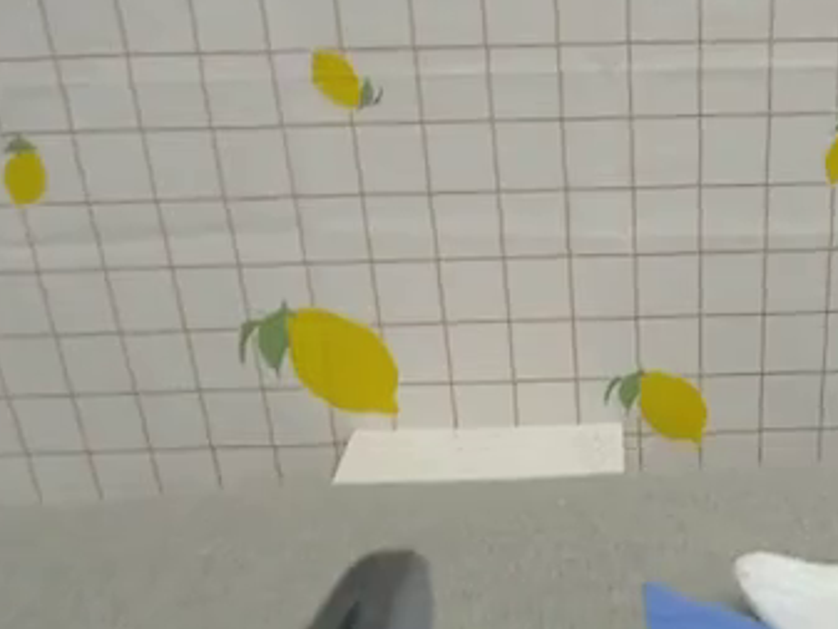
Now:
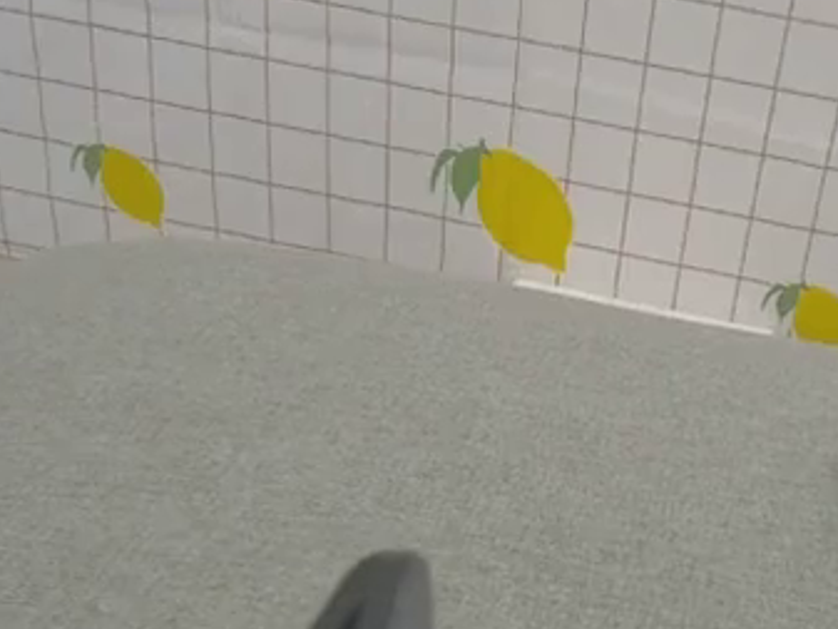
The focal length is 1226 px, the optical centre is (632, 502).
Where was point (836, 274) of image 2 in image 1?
[671, 355]
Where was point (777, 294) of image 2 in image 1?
[617, 386]
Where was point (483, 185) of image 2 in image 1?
[295, 347]
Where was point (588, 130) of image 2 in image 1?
[389, 270]
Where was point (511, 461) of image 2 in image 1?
out of view
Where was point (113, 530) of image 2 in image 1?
out of view
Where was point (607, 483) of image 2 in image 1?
out of view
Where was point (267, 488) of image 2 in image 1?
out of view
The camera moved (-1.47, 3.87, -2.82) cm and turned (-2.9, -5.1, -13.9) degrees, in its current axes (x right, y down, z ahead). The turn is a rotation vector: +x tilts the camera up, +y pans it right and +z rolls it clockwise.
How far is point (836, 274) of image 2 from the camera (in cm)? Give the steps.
Same point in image 1: (671, 355)
Lens distortion: small
With the camera's turn undone = (671, 355) rotated by (2.9, 5.1, 13.9) degrees = (823, 318)
Parallax in y = 318 - 274 = 44 px
Pixels from centre = 318 - 502 = -184 px
Depth = (focal length * move down - pixels from centre * move ahead) / parallax = (1226 * 3.87 - (-184) * (-2.82)) / 44 = (4744.62 - 518.88) / 44 = 4225.74 / 44 = 96.0 cm
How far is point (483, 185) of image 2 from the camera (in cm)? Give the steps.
Same point in image 1: (295, 347)
Lens distortion: small
With the camera's turn undone = (295, 347) rotated by (2.9, 5.1, 13.9) degrees = (460, 225)
Parallax in y = 225 - 185 = 40 px
Pixels from centre = 225 - 502 = -277 px
Depth = (focal length * move down - pixels from centre * move ahead) / parallax = (1226 * 3.87 - (-277) * (-2.82)) / 40 = (4744.62 - 781.14) / 40 = 3963.48 / 40 = 99.1 cm
